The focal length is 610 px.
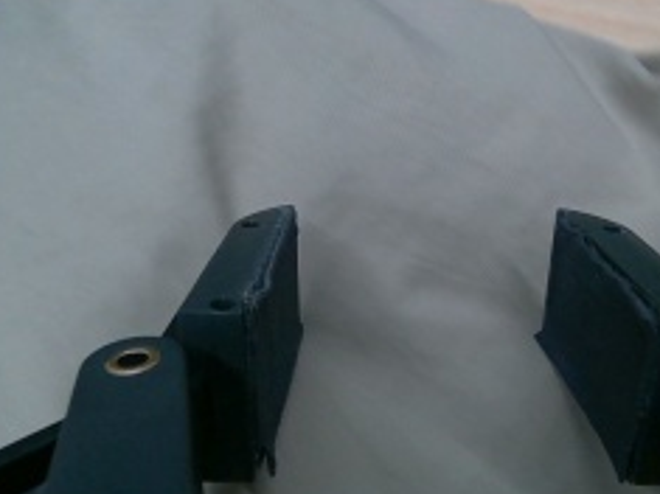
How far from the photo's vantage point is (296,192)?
0.131 m

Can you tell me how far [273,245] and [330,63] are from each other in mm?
76

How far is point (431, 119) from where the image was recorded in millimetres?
137

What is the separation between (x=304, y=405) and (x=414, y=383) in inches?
0.72

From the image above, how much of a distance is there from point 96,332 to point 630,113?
0.383ft

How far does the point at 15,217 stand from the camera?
0.417ft

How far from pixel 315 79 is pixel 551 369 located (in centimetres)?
8.8

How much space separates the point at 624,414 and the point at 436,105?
84 millimetres

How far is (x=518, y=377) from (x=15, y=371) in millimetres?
83

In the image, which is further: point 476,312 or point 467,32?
point 467,32

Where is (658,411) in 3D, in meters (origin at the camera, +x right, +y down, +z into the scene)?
(0.040, 0.020, 0.072)

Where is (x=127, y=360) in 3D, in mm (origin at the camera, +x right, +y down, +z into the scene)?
(-23, 13, 72)

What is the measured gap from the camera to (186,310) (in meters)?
0.075

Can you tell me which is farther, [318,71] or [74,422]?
[318,71]

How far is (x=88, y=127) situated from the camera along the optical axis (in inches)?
5.68

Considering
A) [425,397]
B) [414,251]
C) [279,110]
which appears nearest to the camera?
[425,397]

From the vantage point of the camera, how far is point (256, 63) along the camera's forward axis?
154 millimetres

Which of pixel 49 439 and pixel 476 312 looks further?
pixel 476 312

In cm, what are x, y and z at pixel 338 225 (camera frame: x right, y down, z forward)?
(0.2, -0.4, 12.4)

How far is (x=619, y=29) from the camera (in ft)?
0.634

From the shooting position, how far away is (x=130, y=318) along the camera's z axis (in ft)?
0.364

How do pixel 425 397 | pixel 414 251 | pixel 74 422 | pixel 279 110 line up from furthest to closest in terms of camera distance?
pixel 279 110
pixel 414 251
pixel 425 397
pixel 74 422

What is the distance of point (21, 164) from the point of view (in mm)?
137
